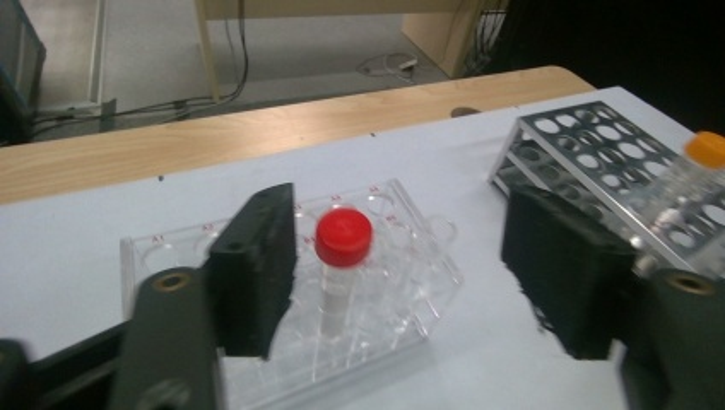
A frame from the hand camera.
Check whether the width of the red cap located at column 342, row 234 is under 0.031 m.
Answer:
Yes.
